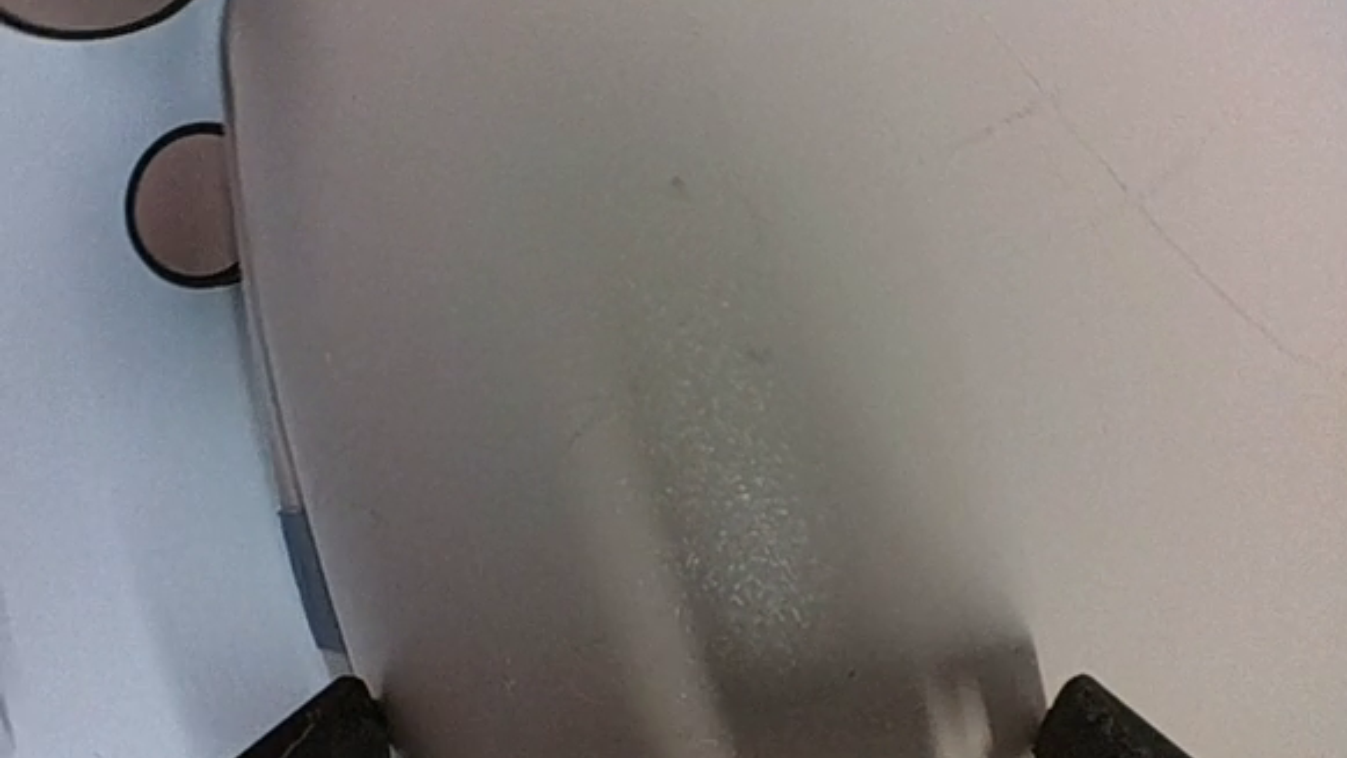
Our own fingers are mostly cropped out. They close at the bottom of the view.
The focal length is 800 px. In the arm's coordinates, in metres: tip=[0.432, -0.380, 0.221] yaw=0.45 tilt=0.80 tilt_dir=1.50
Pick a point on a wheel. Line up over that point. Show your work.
Wheel: at (177, 200)
Going straight down, the gripper lands at: (714, 737)
Gap right in the picture: about -0.124 m
Gap up in the picture: about 0.136 m
Picture right, in the arm's axes = (cos(yaw), sin(yaw)) = (cos(0.45), sin(0.45)) = (0.900, 0.435)
Picture up, in the arm's axes = (-sin(yaw), cos(yaw)) = (-0.435, 0.900)
Move = gap right * picture right + gap up * picture up = -0.124 * (0.900, 0.435) + 0.136 * (-0.435, 0.900) = (-0.171, 0.068) m
New position = tip + move = (0.432, -0.380) + (-0.171, 0.068) = (0.261, -0.312) m
Distance to move = sqrt((-0.171)^2 + 0.068^2) = 0.184 m
Already lined up (within 0.02 m)? 0.184 >= 0.02, so no
